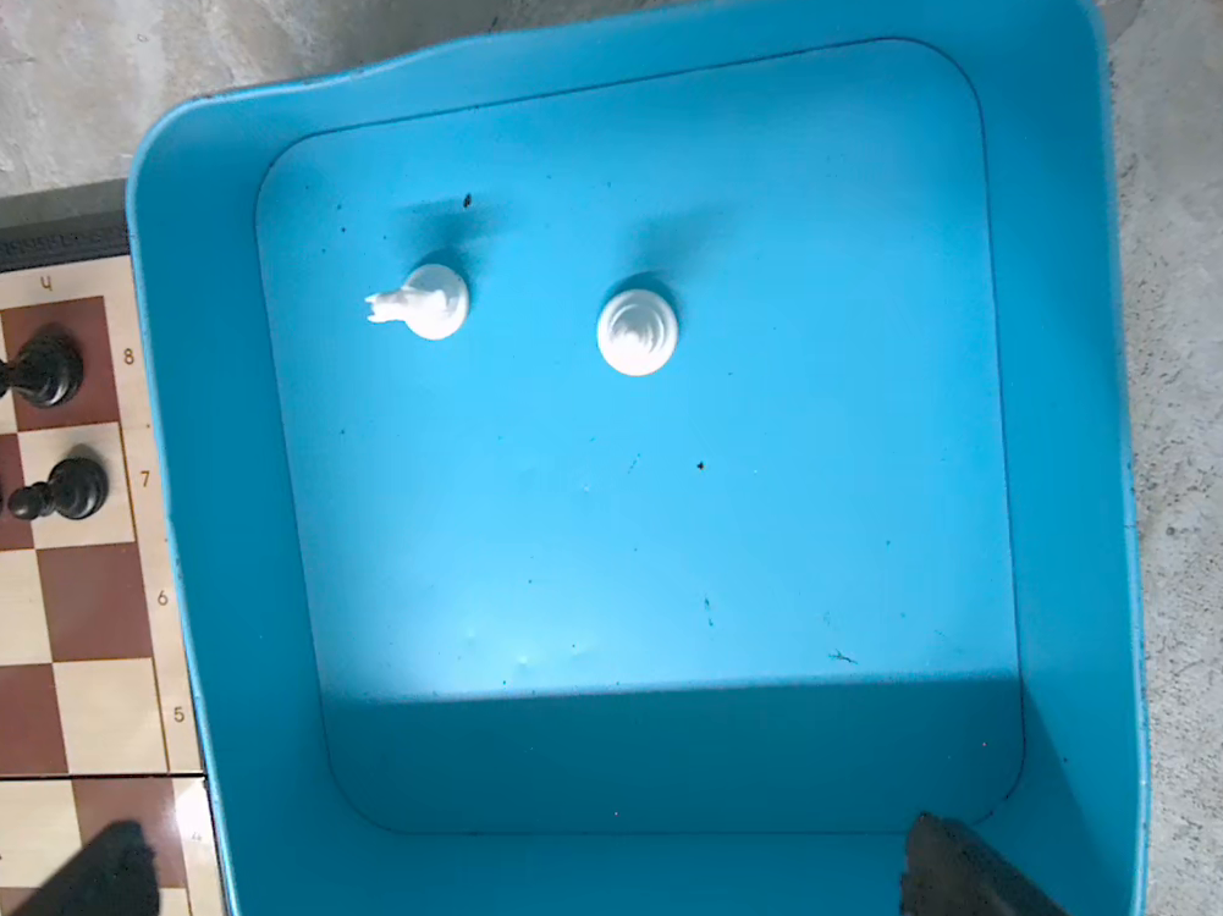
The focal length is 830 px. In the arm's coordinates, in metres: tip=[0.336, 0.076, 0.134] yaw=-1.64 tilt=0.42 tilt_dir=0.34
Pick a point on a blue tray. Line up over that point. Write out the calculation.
Blue tray: pixel (1072, 435)
Going straight down, the gripper lands at: (601, 561)
Offset right in the image ≈ 0.095 m
Offset up in the image ≈ 0.038 m
Image right, in the arm's axes = (cos(yaw), sin(yaw)) = (cos(-1.64), sin(-1.64)) = (-0.069, -0.998)
Image up, in the arm's axes = (-sin(yaw), cos(yaw)) = (0.998, -0.069)
Move = offset right · image right + offset up · image up = 0.095 · (-0.069, -0.998) + 0.038 · (0.998, -0.069) = (0.031, -0.097) m
New position = tip + move = (0.336, 0.076) + (0.031, -0.097) = (0.367, -0.021) m
Distance to move = √(0.031² + (-0.097)²) = 0.102 m
Lined up before the move (within 0.02 m)? 0.102 ≥ 0.02, so no
